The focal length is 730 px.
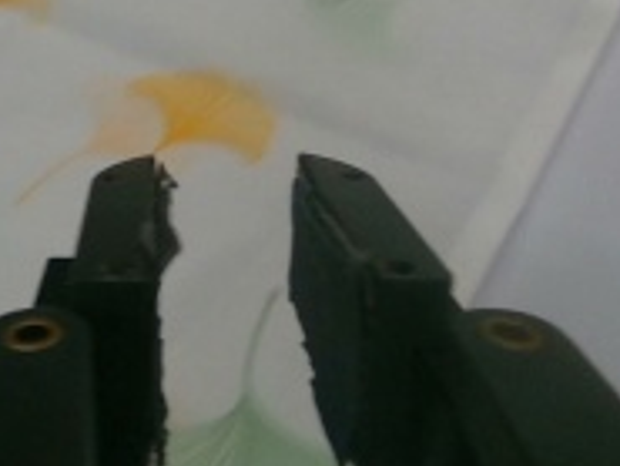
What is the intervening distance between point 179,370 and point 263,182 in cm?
6.2

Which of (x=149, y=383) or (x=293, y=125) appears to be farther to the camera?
(x=293, y=125)

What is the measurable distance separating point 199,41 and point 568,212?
128mm

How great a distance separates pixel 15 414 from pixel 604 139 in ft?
0.664

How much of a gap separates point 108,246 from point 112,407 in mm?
19

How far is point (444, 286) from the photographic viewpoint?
8.4 cm

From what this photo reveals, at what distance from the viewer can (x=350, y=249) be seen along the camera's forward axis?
8.8 centimetres

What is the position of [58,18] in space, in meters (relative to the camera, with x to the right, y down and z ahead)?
(-0.095, -0.081, 0.260)

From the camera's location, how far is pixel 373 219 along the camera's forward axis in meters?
0.094

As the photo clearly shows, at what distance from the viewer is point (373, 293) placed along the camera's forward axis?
3.25 inches

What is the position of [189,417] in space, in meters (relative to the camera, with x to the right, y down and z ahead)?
(-0.031, 0.046, 0.185)

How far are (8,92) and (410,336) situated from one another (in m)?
0.206

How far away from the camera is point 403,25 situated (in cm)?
25.2

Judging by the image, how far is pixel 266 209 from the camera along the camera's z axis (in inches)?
8.47

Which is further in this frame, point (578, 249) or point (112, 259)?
point (578, 249)

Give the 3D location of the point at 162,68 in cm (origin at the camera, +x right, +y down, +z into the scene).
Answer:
(-5.1, -5.7, 24.5)

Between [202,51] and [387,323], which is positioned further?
[202,51]

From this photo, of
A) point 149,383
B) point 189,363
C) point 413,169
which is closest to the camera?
point 149,383

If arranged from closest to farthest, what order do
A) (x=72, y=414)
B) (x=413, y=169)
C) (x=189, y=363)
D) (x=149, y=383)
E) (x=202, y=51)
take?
(x=72, y=414) → (x=149, y=383) → (x=189, y=363) → (x=413, y=169) → (x=202, y=51)

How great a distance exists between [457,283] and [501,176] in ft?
0.124

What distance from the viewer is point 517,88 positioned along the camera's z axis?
23.7 cm

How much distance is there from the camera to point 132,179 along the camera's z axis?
0.113 m

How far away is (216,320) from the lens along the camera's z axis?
19.8 centimetres
